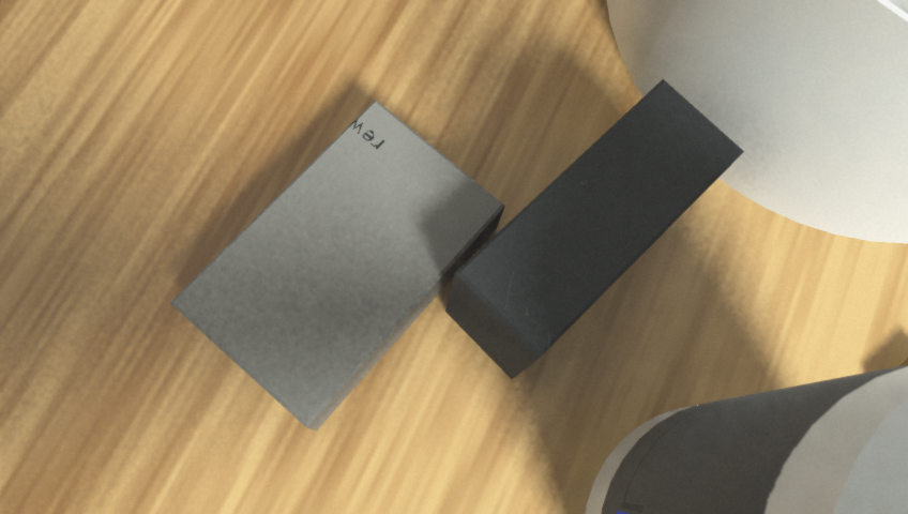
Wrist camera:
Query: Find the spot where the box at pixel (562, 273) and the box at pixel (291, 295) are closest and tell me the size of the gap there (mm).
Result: 4
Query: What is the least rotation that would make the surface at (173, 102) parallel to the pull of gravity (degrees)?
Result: 90
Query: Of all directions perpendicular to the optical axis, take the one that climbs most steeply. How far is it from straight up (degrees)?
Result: 74
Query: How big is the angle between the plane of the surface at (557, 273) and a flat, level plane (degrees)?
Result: 0
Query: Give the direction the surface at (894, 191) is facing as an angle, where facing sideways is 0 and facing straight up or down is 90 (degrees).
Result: 1
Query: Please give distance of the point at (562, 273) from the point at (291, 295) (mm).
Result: 63
